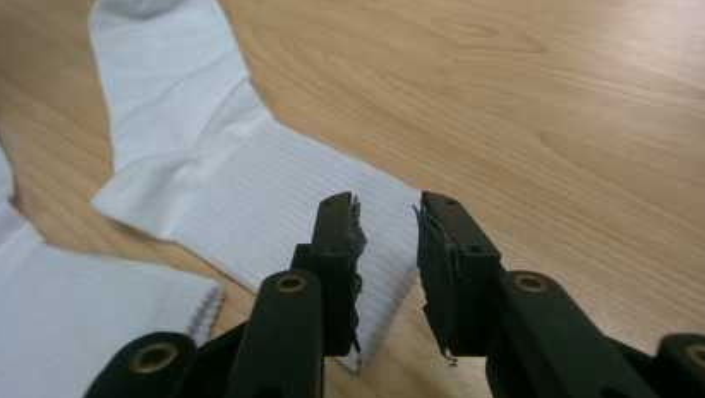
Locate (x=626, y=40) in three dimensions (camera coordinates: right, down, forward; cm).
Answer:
(13.4, -7.7, 18.0)

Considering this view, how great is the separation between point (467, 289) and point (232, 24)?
222 mm

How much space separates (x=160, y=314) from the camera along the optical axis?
15.0 centimetres

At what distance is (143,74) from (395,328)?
0.671 ft

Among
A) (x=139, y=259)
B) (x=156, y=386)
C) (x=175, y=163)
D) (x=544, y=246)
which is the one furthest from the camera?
(x=175, y=163)

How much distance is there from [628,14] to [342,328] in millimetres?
218

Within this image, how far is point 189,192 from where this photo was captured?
0.178 m

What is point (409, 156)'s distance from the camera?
0.556 ft

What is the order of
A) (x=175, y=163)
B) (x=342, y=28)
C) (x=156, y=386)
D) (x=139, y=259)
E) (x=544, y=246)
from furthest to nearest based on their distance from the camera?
(x=342, y=28)
(x=175, y=163)
(x=139, y=259)
(x=544, y=246)
(x=156, y=386)

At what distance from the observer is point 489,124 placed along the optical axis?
0.171 metres

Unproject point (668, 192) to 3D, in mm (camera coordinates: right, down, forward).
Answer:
(124, -2, 145)

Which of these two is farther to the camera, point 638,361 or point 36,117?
point 36,117

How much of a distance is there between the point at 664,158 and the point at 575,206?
0.143 ft

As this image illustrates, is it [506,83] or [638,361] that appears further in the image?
[506,83]

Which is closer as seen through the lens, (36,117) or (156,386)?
(156,386)

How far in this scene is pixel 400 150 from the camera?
0.563 ft

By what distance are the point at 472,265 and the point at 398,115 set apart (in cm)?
11.9

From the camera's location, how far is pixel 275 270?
0.507 feet

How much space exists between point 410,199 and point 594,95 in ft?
0.325

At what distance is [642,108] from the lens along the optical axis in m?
0.163

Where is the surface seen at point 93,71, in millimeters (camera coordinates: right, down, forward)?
(-160, -79, 231)

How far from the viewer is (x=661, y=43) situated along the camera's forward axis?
0.177 meters

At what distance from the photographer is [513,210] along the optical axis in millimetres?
151
